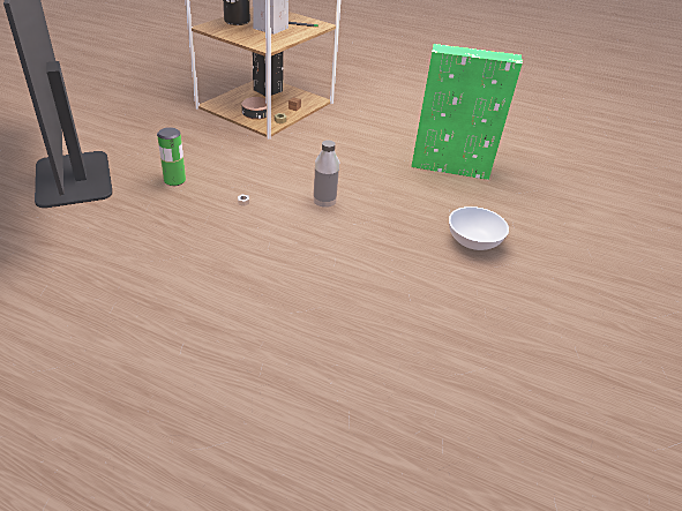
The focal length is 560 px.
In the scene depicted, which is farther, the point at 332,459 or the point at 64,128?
the point at 64,128

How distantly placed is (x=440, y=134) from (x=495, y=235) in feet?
1.040

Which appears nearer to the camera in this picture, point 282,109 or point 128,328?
point 128,328

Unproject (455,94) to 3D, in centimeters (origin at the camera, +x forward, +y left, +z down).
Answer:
(134.7, -27.1, -38.4)

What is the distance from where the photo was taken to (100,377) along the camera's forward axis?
0.906 meters

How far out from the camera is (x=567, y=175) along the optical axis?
1.516 meters

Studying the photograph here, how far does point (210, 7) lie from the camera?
2.412m

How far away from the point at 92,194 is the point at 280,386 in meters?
0.695

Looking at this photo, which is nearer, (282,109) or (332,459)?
(332,459)

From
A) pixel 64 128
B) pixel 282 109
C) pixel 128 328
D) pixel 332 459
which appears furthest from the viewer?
pixel 282 109

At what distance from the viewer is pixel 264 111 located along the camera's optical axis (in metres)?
1.614

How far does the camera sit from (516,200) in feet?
4.620

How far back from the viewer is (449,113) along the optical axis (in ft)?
4.528

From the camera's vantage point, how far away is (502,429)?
89.8cm

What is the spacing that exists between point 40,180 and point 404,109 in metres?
1.059

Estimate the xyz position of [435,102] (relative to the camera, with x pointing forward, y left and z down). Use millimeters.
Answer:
(1369, -228, -372)

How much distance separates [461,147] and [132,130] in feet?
2.935

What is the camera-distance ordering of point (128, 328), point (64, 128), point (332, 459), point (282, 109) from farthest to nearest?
point (282, 109), point (64, 128), point (128, 328), point (332, 459)

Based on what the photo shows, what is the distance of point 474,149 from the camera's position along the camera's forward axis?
1.426 m

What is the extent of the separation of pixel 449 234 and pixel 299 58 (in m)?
1.081

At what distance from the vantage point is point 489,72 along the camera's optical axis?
1.300 metres

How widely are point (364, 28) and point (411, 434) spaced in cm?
189.3

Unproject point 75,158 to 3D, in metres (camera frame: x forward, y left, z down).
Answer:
(1.277, 0.619, -0.226)
